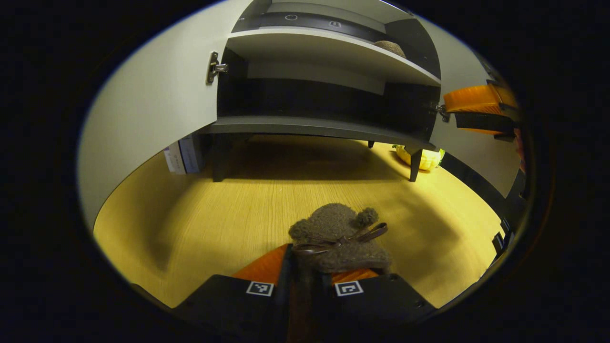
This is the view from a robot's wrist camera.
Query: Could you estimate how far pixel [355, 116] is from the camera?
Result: 16.7 inches, roughly.
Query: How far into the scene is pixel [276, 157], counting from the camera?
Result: About 15.3 inches.
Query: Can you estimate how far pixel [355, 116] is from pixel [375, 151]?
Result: Just about 7.1 inches.
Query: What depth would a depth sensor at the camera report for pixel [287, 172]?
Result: It's roughly 13.2 inches from the lens.
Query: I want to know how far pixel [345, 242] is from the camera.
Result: Roughly 4.2 inches.
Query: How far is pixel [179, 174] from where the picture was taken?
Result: 11.0 inches or so.
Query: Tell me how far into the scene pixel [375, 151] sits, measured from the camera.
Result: It's roughly 20.6 inches from the lens.
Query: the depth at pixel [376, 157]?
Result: 18.5 inches.
